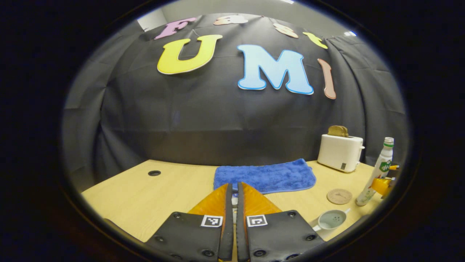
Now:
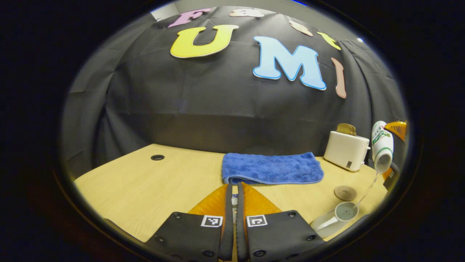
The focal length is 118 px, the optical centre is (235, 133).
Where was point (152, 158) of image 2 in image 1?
[149, 173]
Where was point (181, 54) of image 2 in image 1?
[167, 70]
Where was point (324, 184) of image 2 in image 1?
[317, 189]
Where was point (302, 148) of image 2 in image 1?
[293, 155]
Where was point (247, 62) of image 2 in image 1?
[232, 74]
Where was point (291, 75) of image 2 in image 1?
[276, 83]
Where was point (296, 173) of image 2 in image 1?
[287, 181]
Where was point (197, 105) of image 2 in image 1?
[186, 121]
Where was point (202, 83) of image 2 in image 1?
[189, 99]
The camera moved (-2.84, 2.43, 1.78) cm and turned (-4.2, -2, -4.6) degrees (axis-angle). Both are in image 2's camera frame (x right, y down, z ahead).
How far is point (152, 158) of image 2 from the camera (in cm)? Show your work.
In image 1: (149, 173)
Lens distortion: too large to triangulate
Depth ~ 37.1 cm
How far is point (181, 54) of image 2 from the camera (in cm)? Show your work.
In image 1: (167, 70)
Lens distortion: too large to triangulate
Depth ~ 39.4 cm
